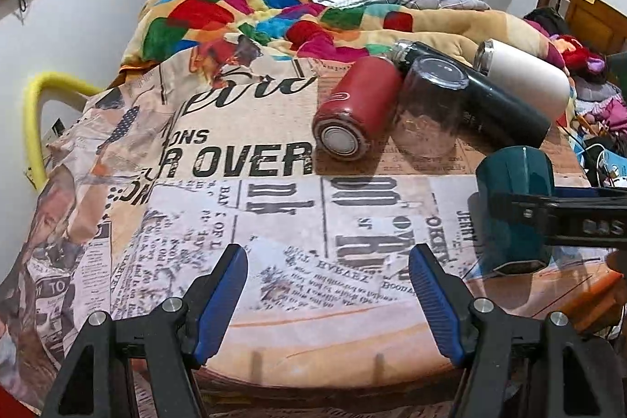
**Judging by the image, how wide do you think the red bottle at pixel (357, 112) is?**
5.6 cm

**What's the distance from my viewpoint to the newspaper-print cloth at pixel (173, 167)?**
26.1 cm

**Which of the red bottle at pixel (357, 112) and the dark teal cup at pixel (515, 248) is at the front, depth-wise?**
the dark teal cup

